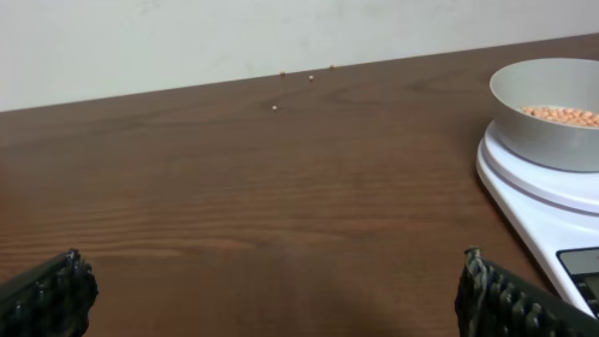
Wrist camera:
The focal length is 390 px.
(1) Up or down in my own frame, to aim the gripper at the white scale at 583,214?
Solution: Move down.
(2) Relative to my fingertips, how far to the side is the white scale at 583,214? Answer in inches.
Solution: Probably 8.3 inches to the right.
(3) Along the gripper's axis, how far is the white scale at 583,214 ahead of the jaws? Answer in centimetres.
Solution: 14.8 centimetres along the approach axis.
